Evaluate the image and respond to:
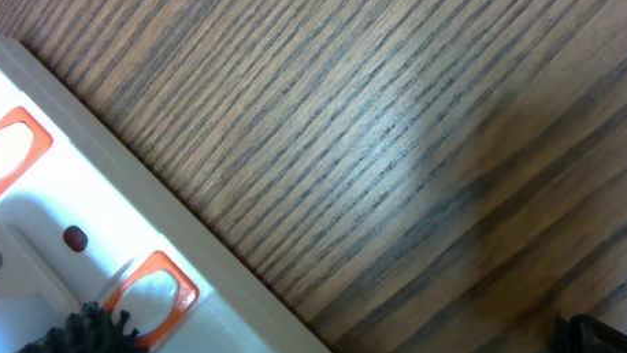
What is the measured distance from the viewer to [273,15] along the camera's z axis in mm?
117

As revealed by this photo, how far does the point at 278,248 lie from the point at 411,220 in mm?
36

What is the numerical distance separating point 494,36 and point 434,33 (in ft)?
0.04

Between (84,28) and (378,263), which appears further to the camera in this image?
(84,28)

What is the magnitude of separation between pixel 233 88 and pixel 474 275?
0.08m

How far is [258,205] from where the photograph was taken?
122 mm

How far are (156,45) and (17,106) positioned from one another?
0.04m

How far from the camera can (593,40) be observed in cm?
9.2

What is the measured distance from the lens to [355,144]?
0.366ft

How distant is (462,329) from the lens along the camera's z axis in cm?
10.4

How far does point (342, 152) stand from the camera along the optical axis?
11.3cm

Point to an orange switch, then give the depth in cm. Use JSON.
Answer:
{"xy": [155, 303], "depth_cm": 10.7}

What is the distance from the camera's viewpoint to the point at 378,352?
4.40 inches

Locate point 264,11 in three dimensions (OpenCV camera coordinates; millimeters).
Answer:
(-13, -44, 118)

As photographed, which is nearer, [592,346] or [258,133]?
[592,346]

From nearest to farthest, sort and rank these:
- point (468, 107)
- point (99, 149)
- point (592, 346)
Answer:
point (592, 346)
point (468, 107)
point (99, 149)

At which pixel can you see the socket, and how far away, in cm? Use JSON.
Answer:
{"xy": [45, 196], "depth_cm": 11.5}

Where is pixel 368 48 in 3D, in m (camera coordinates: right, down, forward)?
(0.014, -0.032, 0.109)

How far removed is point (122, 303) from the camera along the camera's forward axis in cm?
10.7
